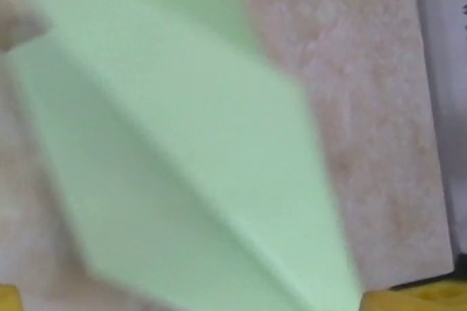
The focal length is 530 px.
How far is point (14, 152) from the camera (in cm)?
22.3
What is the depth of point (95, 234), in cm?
21.6
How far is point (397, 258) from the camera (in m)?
0.526
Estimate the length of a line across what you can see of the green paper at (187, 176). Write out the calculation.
Real size: about 10.5 cm
Edges: (69, 220), (315, 129)
Size in pixels = sqrt((315 - 69)^2 + (220 - 129)^2) = 262 px
